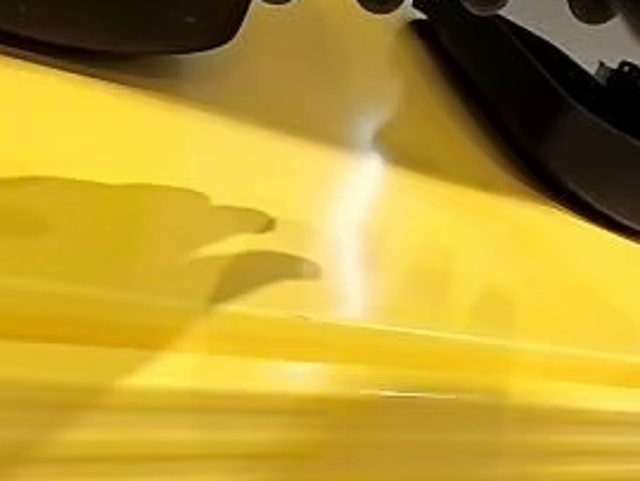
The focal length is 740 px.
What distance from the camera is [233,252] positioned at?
17.7 cm

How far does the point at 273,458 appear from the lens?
5.84 inches

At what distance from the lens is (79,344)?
0.433 feet

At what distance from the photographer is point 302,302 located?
0.557 feet

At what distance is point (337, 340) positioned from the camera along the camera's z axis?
163mm

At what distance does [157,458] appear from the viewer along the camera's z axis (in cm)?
13.6

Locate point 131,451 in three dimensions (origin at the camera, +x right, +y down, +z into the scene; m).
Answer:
(-0.031, 0.035, 0.133)

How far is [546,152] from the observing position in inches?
13.72

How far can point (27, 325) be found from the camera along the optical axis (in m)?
0.129

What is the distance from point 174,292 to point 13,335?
0.107 feet

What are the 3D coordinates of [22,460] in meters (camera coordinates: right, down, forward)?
(-0.045, 0.034, 0.125)

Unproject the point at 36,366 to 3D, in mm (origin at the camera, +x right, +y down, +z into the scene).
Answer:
(-43, 19, 124)

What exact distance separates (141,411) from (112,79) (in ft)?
0.440

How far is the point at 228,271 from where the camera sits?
16.9 cm
